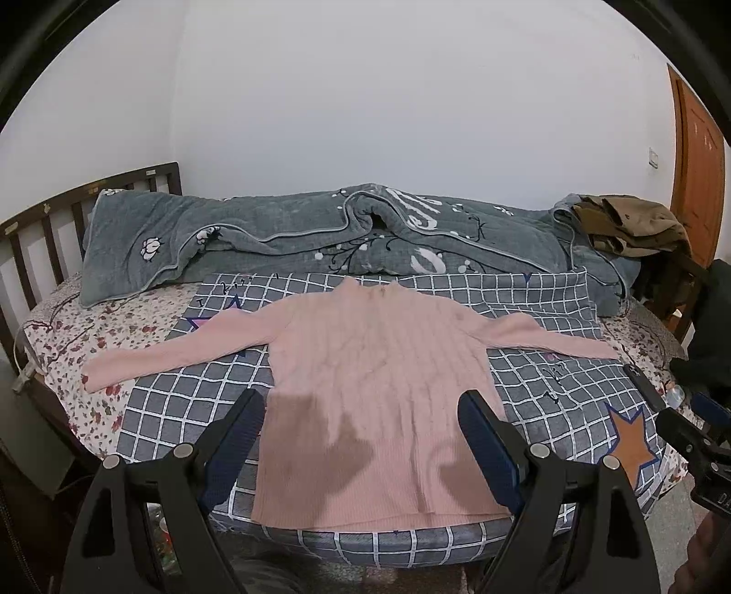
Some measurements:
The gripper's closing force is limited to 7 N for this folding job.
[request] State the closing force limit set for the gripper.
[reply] The closing force limit is 7 N.
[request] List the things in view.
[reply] In view are a bed with a slatted wooden end, a pink sweater, a gray checked cloth, a floral sheet, a grey blanket, a brown cloth item, a wooden door, a white wall and a black gripper with two fingers.
[request] Depth comparison between the surface at (227,189) and the pink sweater @ (379,366): which is farther?
[reply] The surface at (227,189), by depth.
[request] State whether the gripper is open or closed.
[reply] The gripper is open.
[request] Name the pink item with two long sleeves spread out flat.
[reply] A pink sweater.
